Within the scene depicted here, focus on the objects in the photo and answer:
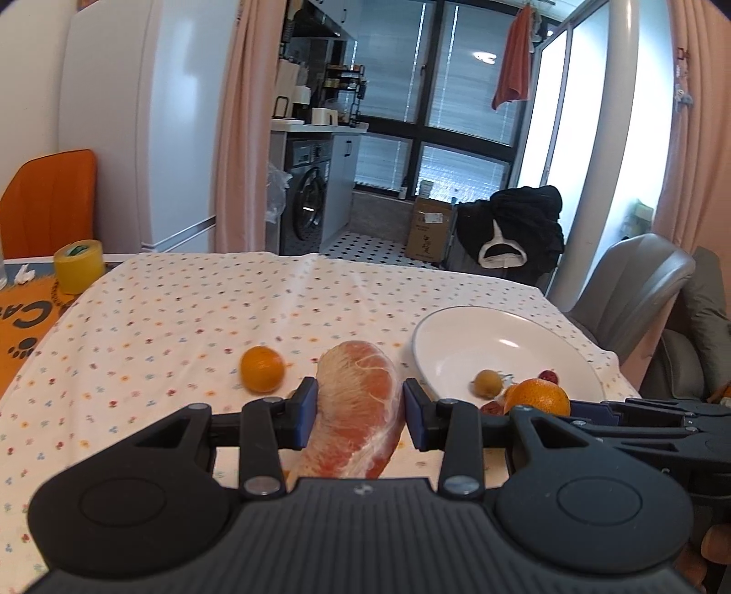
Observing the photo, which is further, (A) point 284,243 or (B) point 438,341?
(A) point 284,243

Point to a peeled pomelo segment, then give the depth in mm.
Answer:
(359, 411), 122 mm

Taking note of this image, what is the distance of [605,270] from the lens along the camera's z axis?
40.23 inches

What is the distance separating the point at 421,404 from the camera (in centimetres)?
11.4

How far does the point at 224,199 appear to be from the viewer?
1.083 metres

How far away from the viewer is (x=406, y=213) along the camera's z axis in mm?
2665

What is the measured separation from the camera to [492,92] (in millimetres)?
2155

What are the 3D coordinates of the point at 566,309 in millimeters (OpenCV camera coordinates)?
(825, 17, 1198)

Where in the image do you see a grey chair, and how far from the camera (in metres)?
[635,293], 0.849 metres

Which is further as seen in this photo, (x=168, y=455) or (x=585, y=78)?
(x=585, y=78)

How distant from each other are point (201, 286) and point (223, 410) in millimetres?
213

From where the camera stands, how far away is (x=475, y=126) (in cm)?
232.4

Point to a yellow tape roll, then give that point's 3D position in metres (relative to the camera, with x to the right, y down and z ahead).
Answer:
(79, 265), at (-0.371, -0.052, 0.329)

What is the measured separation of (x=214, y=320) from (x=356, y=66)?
2.717 m

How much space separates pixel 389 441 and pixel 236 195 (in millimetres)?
1180

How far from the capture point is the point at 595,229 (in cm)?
105.1

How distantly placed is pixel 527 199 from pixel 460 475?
51.35 inches

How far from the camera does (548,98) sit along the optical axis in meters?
1.635

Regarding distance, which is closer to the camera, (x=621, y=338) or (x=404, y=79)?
(x=621, y=338)

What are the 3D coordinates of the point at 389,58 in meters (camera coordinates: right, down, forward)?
(0.227, -2.034, 2.261)

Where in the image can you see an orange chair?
(46, 201)
